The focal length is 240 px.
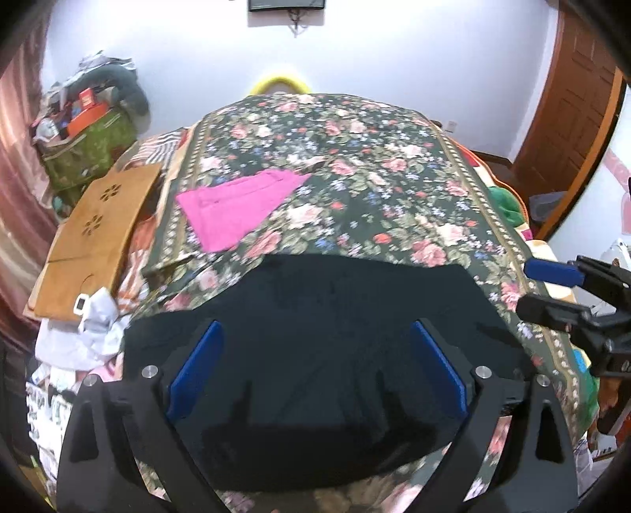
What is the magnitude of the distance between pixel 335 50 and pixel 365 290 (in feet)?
4.775

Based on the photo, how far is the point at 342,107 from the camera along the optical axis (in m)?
0.645

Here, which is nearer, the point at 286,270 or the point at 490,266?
the point at 286,270

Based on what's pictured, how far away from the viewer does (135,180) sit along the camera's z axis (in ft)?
1.796

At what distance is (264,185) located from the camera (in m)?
0.507

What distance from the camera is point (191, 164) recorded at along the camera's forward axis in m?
0.513

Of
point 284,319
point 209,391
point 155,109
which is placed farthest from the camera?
point 155,109

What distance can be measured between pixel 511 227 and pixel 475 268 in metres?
0.168

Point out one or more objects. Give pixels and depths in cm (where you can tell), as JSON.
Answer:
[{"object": "floral bedspread", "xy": [375, 178], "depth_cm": 45.0}, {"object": "folded pink garment", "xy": [237, 205], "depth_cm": 45.1}, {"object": "black pants", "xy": [316, 355], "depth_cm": 21.0}, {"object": "wooden board", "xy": [95, 233]}]

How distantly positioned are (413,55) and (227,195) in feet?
4.965

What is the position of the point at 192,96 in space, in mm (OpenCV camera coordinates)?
(-774, -980, 1118)

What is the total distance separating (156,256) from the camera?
36.4 cm

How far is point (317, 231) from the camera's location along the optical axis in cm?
35.5

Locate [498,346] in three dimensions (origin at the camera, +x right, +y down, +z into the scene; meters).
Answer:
(0.206, 0.104, 0.204)

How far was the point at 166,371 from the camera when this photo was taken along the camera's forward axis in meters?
0.066

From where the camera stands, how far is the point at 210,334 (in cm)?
9.8

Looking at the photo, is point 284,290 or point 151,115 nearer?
point 284,290

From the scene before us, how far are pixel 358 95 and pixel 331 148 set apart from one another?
1.048 meters
